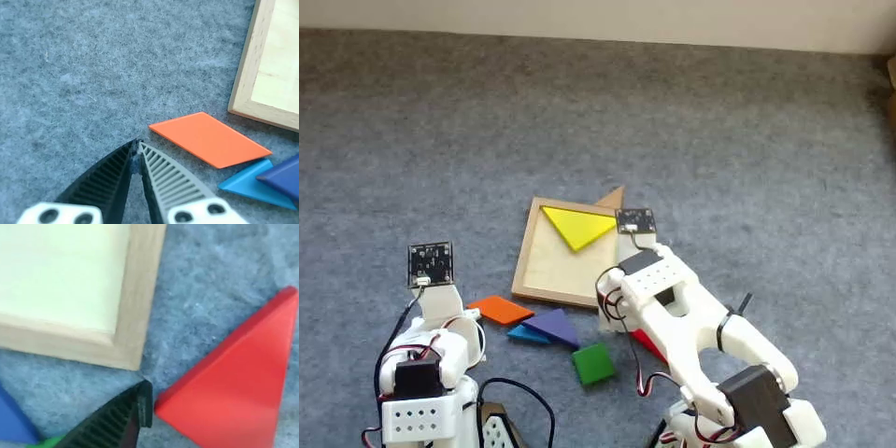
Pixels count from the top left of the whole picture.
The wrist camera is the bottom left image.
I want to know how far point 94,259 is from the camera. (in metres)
Close to 0.092 metres.

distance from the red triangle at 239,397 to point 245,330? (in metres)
Just about 0.026 metres.

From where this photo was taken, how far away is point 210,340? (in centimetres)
That's 10.4 centimetres.

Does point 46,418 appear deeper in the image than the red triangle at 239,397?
yes

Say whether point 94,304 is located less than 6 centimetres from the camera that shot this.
no

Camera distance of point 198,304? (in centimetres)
Around 9.8 centimetres.

